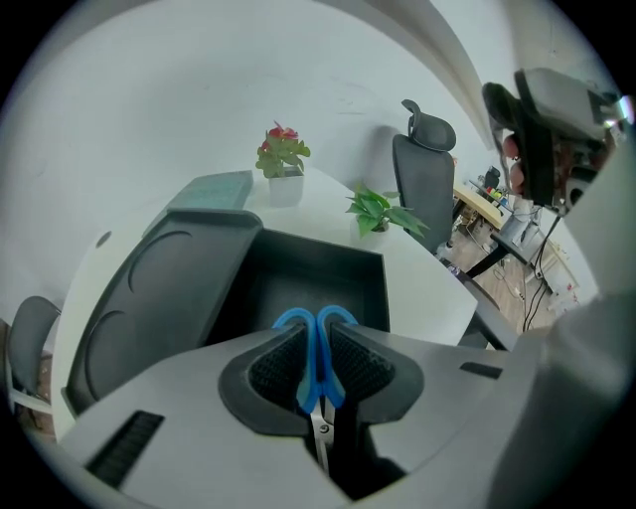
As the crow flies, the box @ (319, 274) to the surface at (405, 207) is 41.6cm.
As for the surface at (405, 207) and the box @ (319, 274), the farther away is the surface at (405, 207).
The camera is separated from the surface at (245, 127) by 31.9cm.
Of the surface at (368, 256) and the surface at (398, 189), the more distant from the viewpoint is the surface at (398, 189).
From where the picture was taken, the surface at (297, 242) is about 15.9cm away.
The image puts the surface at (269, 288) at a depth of 17.1cm.
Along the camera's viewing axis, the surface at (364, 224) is 17.6cm out.
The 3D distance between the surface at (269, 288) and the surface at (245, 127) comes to 43.9cm.
